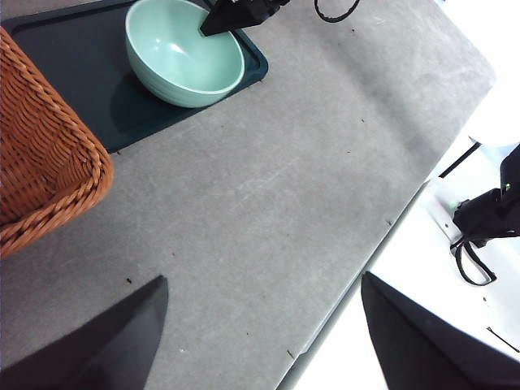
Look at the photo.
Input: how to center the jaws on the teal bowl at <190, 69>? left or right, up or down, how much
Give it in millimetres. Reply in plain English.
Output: You'd go 87 mm to the left and 58 mm up.
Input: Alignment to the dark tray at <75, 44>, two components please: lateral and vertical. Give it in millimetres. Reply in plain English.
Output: The move is 195 mm to the left and 83 mm up.
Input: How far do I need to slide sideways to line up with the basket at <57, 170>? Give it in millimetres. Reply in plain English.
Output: I'd say 167 mm to the left.
